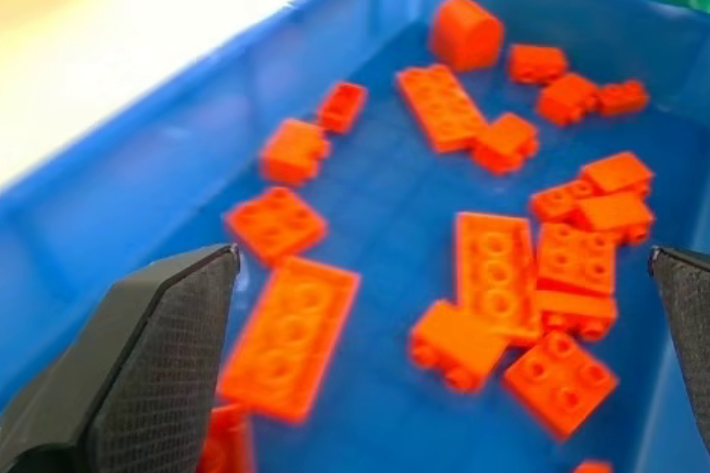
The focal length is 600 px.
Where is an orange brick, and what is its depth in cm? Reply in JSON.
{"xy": [274, 370], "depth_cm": 20.7}
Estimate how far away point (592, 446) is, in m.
0.208
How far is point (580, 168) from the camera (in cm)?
30.7
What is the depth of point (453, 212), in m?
0.277
